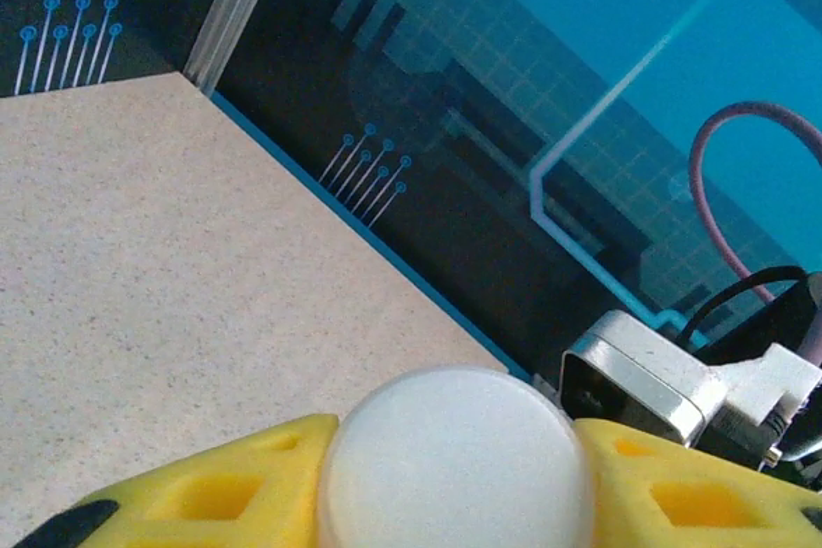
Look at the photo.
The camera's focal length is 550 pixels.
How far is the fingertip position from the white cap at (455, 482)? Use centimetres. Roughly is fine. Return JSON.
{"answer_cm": 2}

